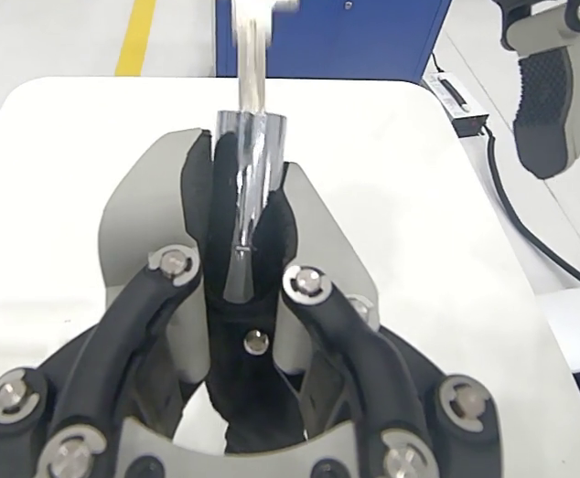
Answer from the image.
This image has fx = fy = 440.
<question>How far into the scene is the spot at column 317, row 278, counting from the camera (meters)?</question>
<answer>Maybe 0.090 m.</answer>
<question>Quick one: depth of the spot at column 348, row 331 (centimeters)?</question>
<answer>Its depth is about 8.3 cm.</answer>
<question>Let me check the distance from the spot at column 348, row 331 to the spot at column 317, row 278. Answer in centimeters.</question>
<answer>About 1.2 cm apart.</answer>
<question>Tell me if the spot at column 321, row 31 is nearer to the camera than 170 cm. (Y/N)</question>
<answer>Y.</answer>
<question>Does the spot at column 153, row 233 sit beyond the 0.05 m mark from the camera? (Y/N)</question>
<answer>Y.</answer>
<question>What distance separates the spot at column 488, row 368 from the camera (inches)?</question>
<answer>Estimated at 16.1 in.</answer>
